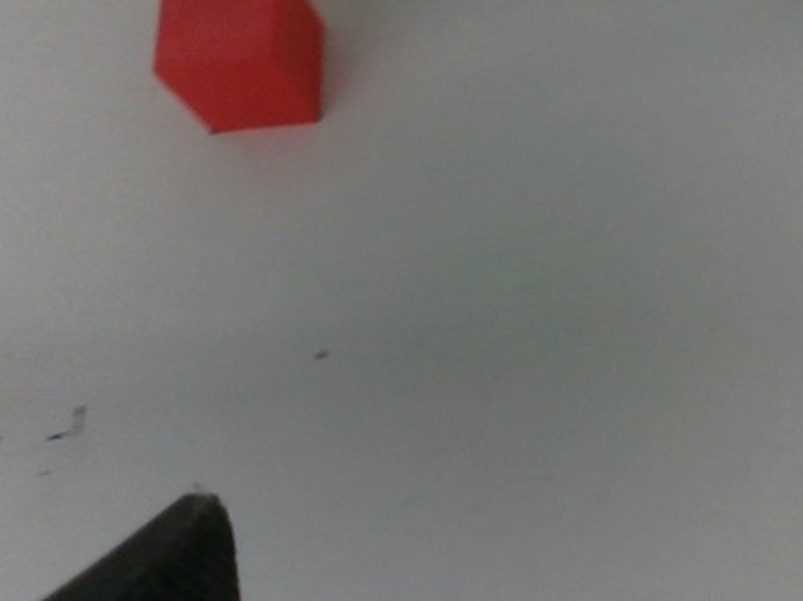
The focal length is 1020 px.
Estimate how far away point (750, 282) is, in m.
0.378
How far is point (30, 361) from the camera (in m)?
0.427
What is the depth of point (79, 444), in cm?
41.2
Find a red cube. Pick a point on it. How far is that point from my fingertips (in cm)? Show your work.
Where the fingertips would meet: at (545, 573), depth: about 11.9 cm
Red cube: at (241, 25), depth: about 39.5 cm
Forward = object depth - fingertip depth = 39.5 - 11.9 = 27.6 cm
Right of the fingertips: about -10.2 cm
Down from the fingertips: about -13.8 cm
Distance = sqrt(forward^2 + right^2 + down^2) = sqrt(27.6^2 + (-10.2)^2 + (-13.8)^2) = 32.5 cm
